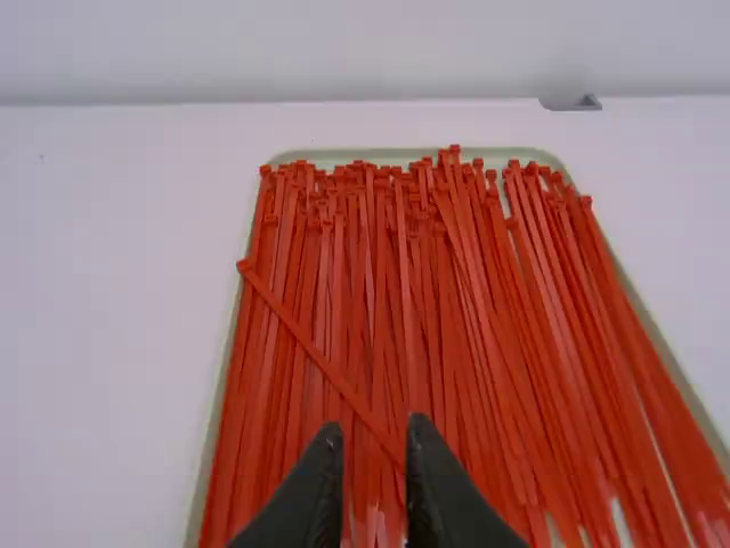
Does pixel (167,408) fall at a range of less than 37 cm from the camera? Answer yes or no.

Yes.

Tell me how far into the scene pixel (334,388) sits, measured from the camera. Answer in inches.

9.6 in.

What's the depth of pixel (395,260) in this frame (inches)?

12.2 in.

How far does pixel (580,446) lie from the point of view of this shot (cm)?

22.6 cm.

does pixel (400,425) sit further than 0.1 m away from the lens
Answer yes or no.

Yes.

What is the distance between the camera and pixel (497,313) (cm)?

27.9 cm.

